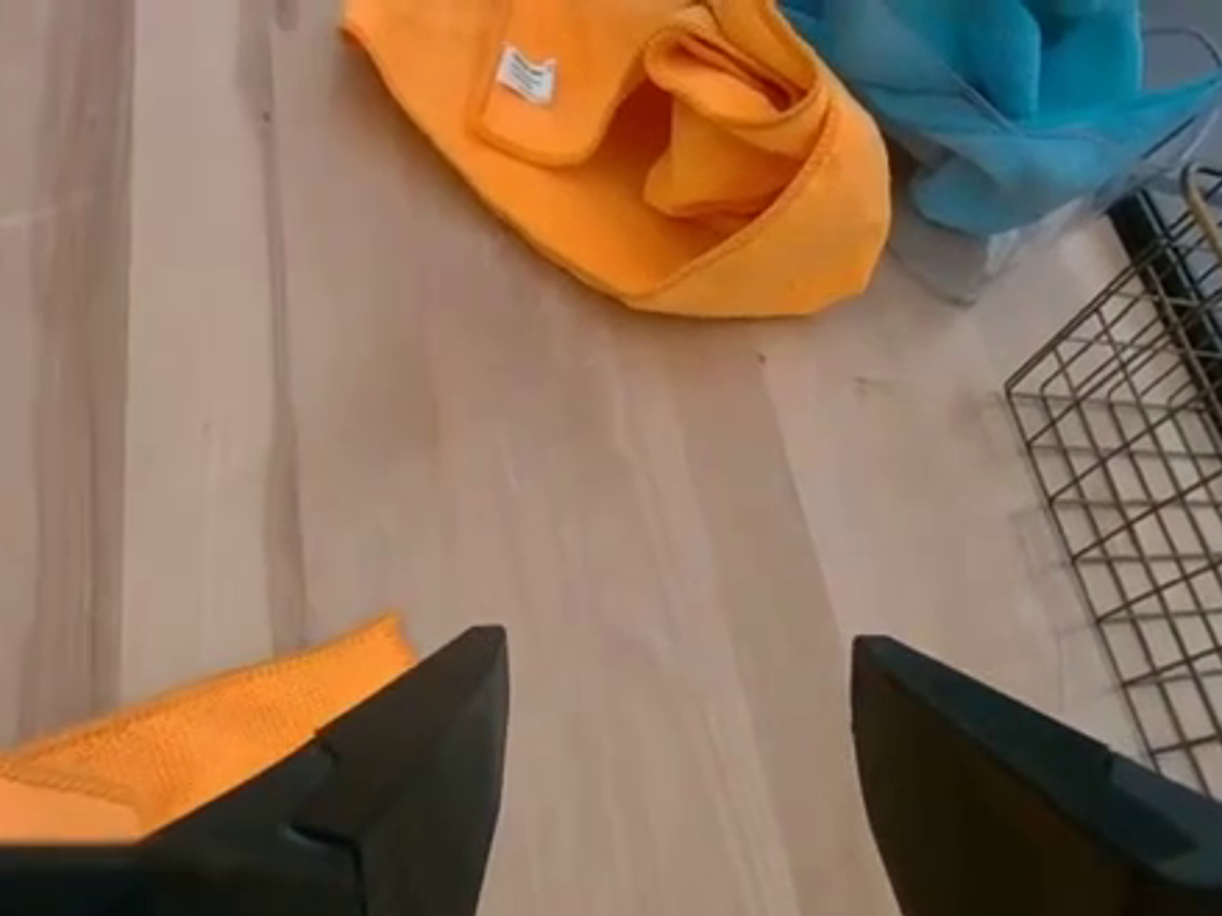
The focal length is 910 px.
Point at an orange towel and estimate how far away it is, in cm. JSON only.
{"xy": [647, 123], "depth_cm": 36.3}
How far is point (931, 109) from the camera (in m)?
0.411
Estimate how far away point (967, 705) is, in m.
0.084
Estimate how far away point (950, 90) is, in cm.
40.5
